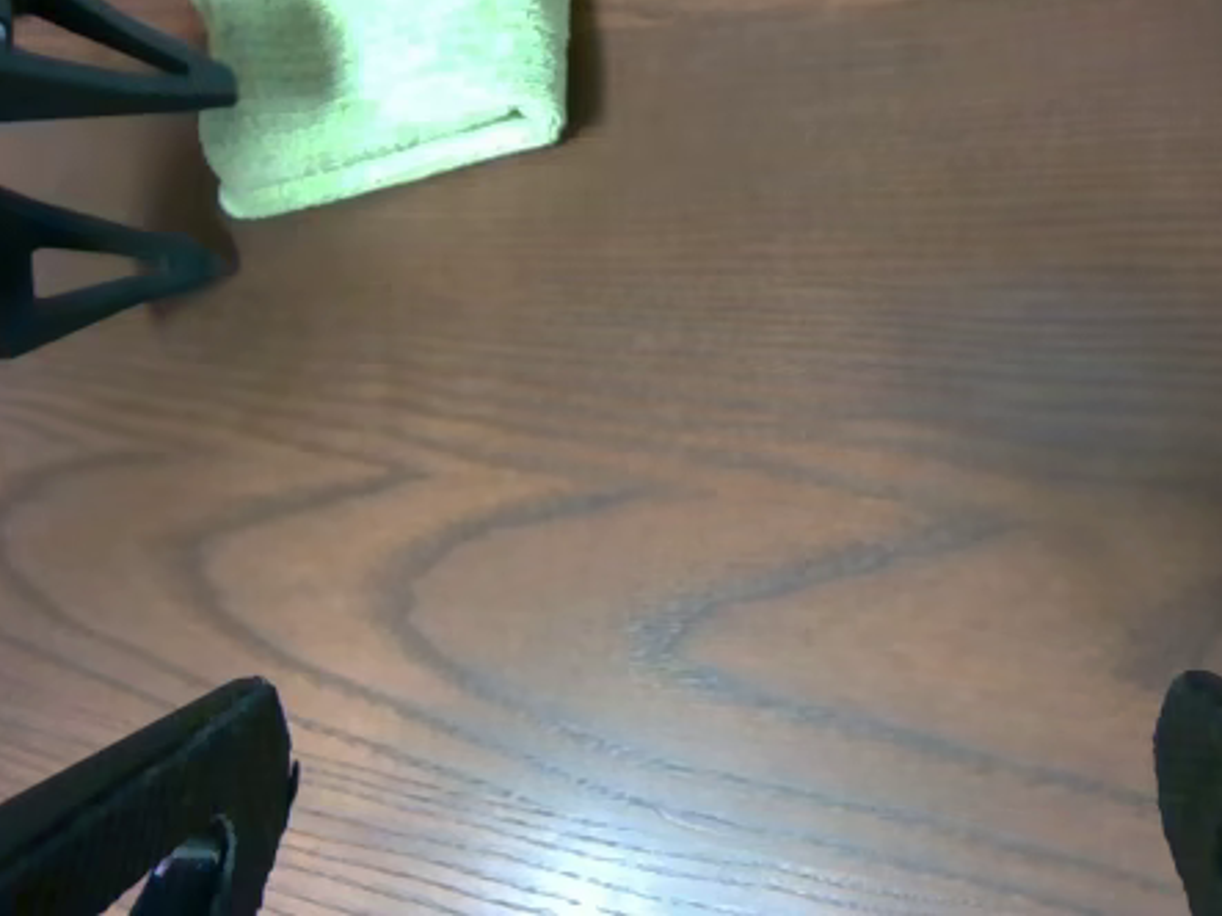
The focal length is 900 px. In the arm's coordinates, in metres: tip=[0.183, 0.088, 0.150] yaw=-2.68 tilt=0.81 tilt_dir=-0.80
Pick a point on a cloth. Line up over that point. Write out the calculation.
Cloth: pixel (390, 23)
Going straight down, the gripper lands at: (895, 731)
Error right in the image ≈ -0.162 m
Error up in the image ≈ 0.243 m
Image right, in the arm's axes = (cos(yaw), sin(yaw)) = (cos(-2.68), sin(-2.68)) = (-0.895, -0.445)
Image up, in the arm's axes = (-sin(yaw), cos(yaw)) = (0.445, -0.895)
Move = error right × image right + error up × image up = -0.162 × (-0.895, -0.445) + 0.243 × (0.445, -0.895) = (0.253, -0.145) m
Goal = tip + move = (0.183, 0.088) + (0.253, -0.145) = (0.436, -0.057) m
Length of the move = √(0.253² + (-0.145)²) = 0.292 m
Already lined up (within 0.02 m)? 0.292 ≥ 0.02, so no
